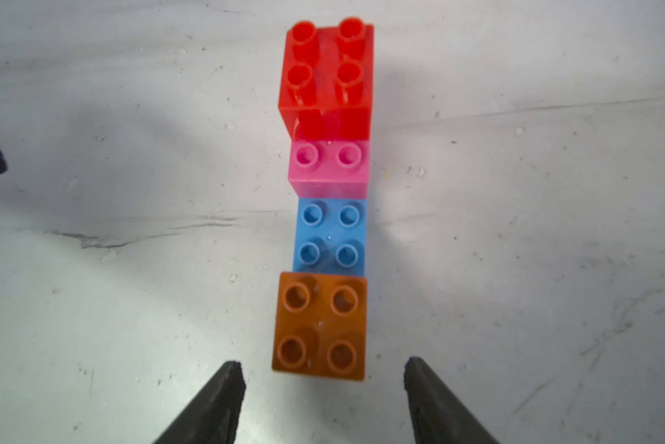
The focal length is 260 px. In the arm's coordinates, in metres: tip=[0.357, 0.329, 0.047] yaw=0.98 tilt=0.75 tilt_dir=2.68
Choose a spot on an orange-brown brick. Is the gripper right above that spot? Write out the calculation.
Orange-brown brick: at (321, 327)
Going straight down, the gripper lands at: (322, 374)
Error right in the image ≈ 0.000 m
Error up in the image ≈ 0.016 m
Image right, in the arm's axes = (cos(yaw), sin(yaw)) = (cos(0.98), sin(0.98)) = (0.557, 0.830)
Image up, in the arm's axes = (-sin(yaw), cos(yaw)) = (-0.830, 0.557)
Move = error right × image right + error up × image up = 0.000 × (0.557, 0.830) + 0.016 × (-0.830, 0.557) = (-0.013, 0.009) m
Target = tip + move = (0.357, 0.329) + (-0.013, 0.009) = (0.344, 0.338) m
Length of the move = √((-0.013)² + 0.009²) = 0.016 m
Lined up (within 0.02 m)? 0.016 < 0.02, so yes
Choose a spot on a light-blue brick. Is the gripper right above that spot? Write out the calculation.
Light-blue brick: at (329, 236)
Going straight down, the gripper lands at: (322, 374)
Error right in the image ≈ 0.002 m
Error up in the image ≈ 0.049 m
Image right, in the arm's axes = (cos(yaw), sin(yaw)) = (cos(0.98), sin(0.98)) = (0.557, 0.830)
Image up, in the arm's axes = (-sin(yaw), cos(yaw)) = (-0.830, 0.557)
Move = error right × image right + error up × image up = 0.002 × (0.557, 0.830) + 0.049 × (-0.830, 0.557) = (-0.040, 0.029) m
Target = tip + move = (0.357, 0.329) + (-0.040, 0.029) = (0.317, 0.358) m
Length of the move = √((-0.040)² + 0.029²) = 0.049 m
Lined up (within 0.02 m)? 0.049 ≥ 0.02, so no
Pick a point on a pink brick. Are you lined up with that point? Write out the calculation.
Pink brick: at (328, 168)
Going straight down, the gripper lands at: (322, 374)
Error right in the image ≈ 0.003 m
Error up in the image ≈ 0.069 m
Image right, in the arm's axes = (cos(yaw), sin(yaw)) = (cos(0.98), sin(0.98)) = (0.557, 0.830)
Image up, in the arm's axes = (-sin(yaw), cos(yaw)) = (-0.830, 0.557)
Move = error right × image right + error up × image up = 0.003 × (0.557, 0.830) + 0.069 × (-0.830, 0.557) = (-0.056, 0.041) m
Target = tip + move = (0.357, 0.329) + (-0.056, 0.041) = (0.301, 0.370) m
Length of the move = √((-0.056)² + 0.041²) = 0.069 m
Lined up (within 0.02 m)? 0.069 ≥ 0.02, so no
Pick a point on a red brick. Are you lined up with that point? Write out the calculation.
Red brick: at (328, 68)
Going straight down, the gripper lands at: (322, 374)
Error right in the image ≈ 0.004 m
Error up in the image ≈ 0.096 m
Image right, in the arm's axes = (cos(yaw), sin(yaw)) = (cos(0.98), sin(0.98)) = (0.557, 0.830)
Image up, in the arm's axes = (-sin(yaw), cos(yaw)) = (-0.830, 0.557)
Move = error right × image right + error up × image up = 0.004 × (0.557, 0.830) + 0.096 × (-0.830, 0.557) = (-0.077, 0.057) m
Target = tip + move = (0.357, 0.329) + (-0.077, 0.057) = (0.280, 0.386) m
Length of the move = √((-0.077)² + 0.057²) = 0.096 m
Lined up (within 0.02 m)? 0.096 ≥ 0.02, so no
